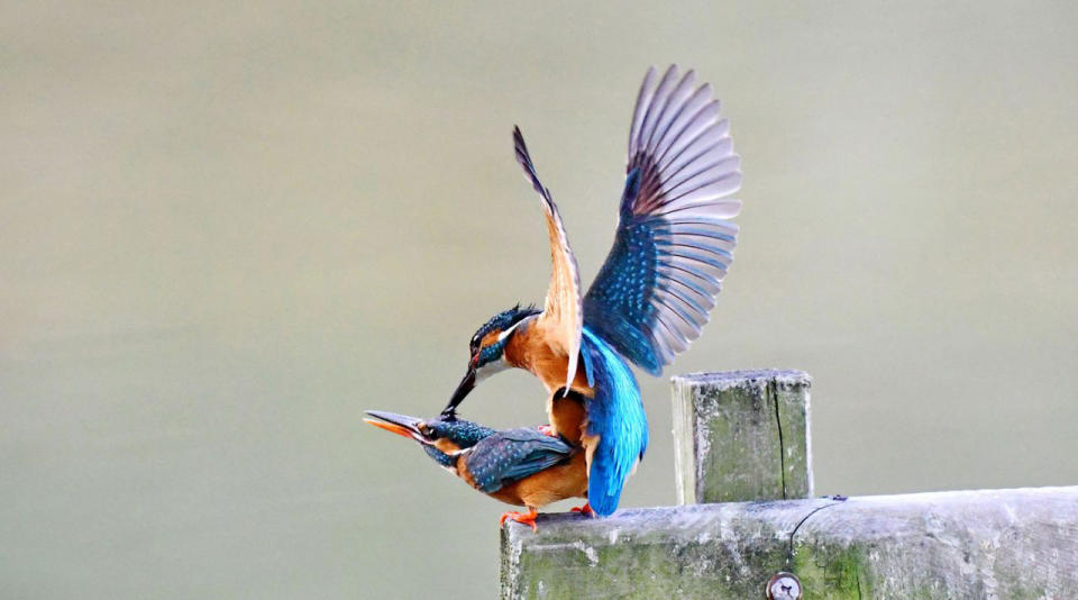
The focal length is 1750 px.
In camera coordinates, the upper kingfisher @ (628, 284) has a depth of 498 mm.
